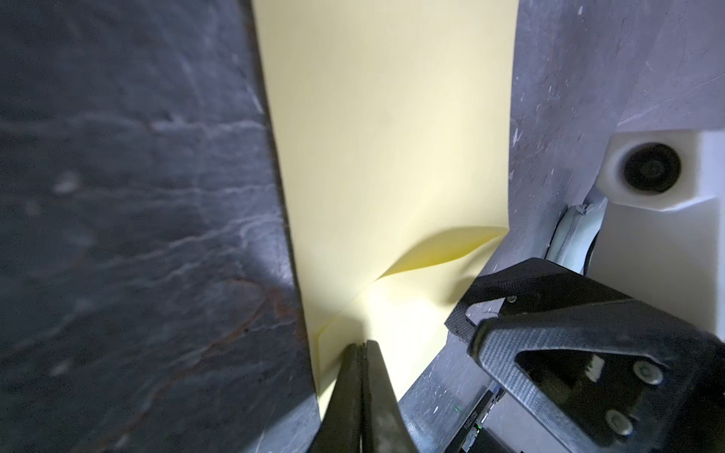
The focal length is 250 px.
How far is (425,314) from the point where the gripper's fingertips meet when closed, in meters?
0.039

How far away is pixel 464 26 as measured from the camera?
75 millimetres

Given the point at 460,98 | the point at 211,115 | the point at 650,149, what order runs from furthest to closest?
the point at 650,149
the point at 460,98
the point at 211,115

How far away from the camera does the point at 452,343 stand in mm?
189

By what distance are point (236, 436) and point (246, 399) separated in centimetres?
1.2

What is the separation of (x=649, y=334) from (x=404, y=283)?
0.290 ft

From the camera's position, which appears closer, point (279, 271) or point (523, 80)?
point (279, 271)

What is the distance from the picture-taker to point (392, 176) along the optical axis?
2.98 inches

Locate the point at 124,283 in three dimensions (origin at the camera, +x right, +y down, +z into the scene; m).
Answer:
(-0.038, 0.010, 0.041)

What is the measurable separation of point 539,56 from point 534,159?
72mm

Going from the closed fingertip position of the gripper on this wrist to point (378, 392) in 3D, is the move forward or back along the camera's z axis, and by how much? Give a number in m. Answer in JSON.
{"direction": "back", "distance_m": 0.026}

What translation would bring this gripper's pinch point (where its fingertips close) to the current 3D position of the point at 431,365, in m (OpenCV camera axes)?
(0.048, 0.044, 0.077)

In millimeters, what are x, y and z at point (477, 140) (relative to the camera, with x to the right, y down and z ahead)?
(46, -28, 102)

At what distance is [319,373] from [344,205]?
2.18 inches

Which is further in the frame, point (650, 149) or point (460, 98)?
point (650, 149)

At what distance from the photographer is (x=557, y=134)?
194 millimetres

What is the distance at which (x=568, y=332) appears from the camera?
0.302 ft

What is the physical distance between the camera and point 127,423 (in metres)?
0.049

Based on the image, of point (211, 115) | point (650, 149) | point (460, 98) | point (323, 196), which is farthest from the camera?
point (650, 149)

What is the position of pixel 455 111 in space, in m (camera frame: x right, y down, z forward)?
(0.032, -0.033, 0.086)

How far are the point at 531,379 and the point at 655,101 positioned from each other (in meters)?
0.659

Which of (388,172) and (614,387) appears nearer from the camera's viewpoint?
(388,172)

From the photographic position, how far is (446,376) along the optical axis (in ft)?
0.695

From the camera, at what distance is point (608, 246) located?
13.5cm

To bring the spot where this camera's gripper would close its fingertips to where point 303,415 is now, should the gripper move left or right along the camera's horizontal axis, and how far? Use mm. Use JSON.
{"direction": "left", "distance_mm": 19}

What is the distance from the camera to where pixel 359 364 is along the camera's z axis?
0.264ft

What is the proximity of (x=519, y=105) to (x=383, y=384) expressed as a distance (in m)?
0.130
